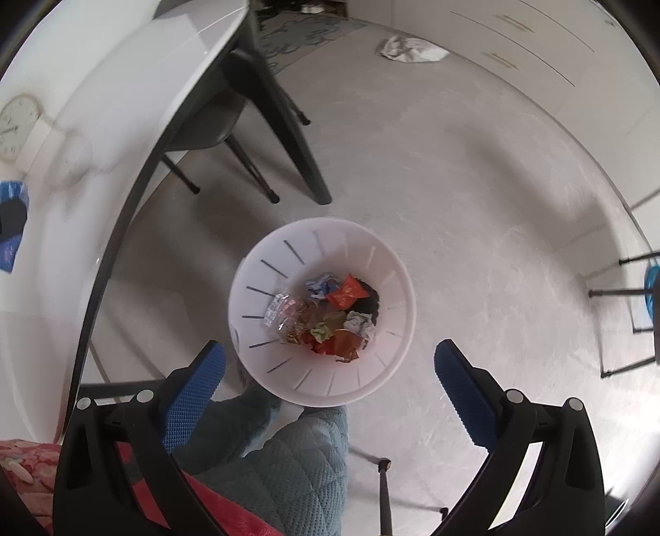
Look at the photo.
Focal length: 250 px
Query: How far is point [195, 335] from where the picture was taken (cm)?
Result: Point [195, 335] sits about 89.9 centimeters away.
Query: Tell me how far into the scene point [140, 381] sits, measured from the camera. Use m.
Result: Around 0.889 meters.
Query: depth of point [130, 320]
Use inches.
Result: That's 37.7 inches.
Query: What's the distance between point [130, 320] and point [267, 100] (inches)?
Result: Somewhere around 46.1 inches.
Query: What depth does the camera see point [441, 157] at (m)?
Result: Estimated at 0.893 meters.
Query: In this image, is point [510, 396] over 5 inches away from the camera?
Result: no
